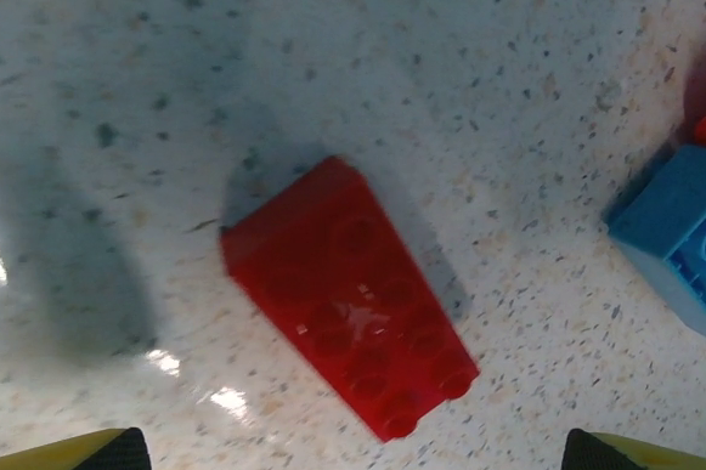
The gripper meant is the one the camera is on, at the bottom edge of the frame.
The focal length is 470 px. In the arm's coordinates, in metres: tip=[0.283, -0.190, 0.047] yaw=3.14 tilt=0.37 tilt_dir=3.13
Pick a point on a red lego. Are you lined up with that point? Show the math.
Red lego: at (349, 294)
Going straight down, the gripper lands at: (328, 400)
Gap right in the picture ≈ 0.005 m
Gap up in the picture ≈ 0.026 m
Picture right, in the arm's axes = (cos(yaw), sin(yaw)) = (cos(3.14), sin(3.14)) = (-1.000, 0.002)
Picture up, in the arm's axes = (-sin(yaw), cos(yaw)) = (-0.002, -1.000)
Move = gap right · picture right + gap up · picture up = 0.005 · (-1.000, 0.002) + 0.026 · (-0.002, -1.000) = (-0.005, -0.026) m
Target = tip + move = (0.283, -0.190) + (-0.005, -0.026) = (0.278, -0.216) m
Distance to move = √((-0.005)² + (-0.026)²) = 0.026 m
Lined up (within 0.02 m)? 0.026 ≥ 0.02, so no
